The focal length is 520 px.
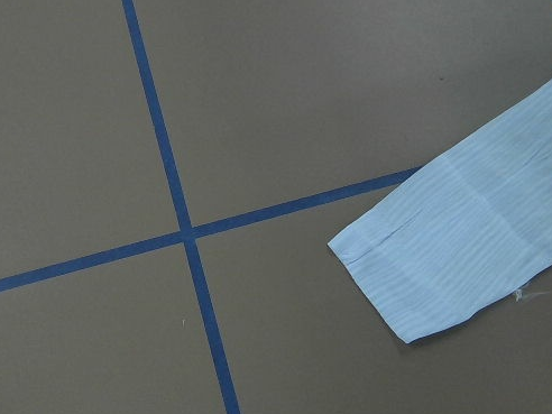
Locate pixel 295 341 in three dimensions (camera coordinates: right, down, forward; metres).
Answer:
(0.015, 0.104, 0.405)

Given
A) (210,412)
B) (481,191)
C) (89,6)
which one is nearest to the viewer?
(210,412)

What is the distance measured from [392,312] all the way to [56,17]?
400mm

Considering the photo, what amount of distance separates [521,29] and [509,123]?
0.335 feet

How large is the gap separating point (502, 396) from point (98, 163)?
370 mm

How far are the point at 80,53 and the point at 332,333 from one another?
332mm

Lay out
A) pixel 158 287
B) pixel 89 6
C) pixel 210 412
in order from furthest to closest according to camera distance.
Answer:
pixel 89 6
pixel 158 287
pixel 210 412

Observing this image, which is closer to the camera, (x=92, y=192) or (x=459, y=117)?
(x=92, y=192)

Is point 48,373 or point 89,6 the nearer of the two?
point 48,373

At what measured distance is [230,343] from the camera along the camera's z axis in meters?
0.40

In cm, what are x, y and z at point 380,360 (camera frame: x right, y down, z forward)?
(8.0, 11.8, 40.5)

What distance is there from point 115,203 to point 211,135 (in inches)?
3.98

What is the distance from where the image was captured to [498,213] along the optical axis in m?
0.45

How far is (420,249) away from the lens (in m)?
0.43

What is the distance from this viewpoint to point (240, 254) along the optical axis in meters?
0.42

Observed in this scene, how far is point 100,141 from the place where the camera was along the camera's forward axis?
0.44 metres

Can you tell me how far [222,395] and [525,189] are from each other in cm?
30.2

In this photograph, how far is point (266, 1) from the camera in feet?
1.63

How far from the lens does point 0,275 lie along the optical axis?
40.5 centimetres

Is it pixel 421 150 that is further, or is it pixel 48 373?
pixel 421 150

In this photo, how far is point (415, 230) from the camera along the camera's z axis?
43.5 cm

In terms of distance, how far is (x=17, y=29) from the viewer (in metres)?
0.47

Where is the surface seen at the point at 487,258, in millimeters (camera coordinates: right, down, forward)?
(170, 42, 432)
